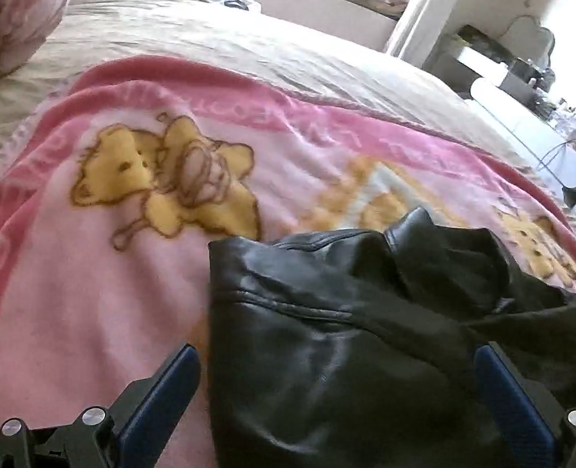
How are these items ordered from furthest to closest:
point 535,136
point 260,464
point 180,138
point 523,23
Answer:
point 523,23
point 535,136
point 180,138
point 260,464

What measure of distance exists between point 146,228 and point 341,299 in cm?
16.4

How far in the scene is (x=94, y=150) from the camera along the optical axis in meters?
0.318

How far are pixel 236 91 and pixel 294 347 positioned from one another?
1.448 ft

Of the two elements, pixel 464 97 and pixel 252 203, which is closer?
pixel 252 203

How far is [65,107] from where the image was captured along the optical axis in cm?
35.4

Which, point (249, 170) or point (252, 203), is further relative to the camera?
point (249, 170)

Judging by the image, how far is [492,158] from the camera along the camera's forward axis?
0.660m

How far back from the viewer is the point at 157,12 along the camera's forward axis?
3.097 feet

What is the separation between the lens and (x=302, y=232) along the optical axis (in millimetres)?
312

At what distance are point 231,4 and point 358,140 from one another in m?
1.966

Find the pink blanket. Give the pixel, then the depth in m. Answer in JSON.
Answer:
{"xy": [79, 290], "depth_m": 0.207}

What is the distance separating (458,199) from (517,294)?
0.684 feet

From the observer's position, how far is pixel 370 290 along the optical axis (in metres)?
0.226

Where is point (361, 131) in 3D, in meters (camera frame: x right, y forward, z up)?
(0.120, 0.538, 0.173)

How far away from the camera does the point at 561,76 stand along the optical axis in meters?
1.556

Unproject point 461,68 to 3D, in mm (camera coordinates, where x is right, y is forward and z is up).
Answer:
(1374, 2269, 1402)

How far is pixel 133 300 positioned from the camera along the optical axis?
8.49 inches
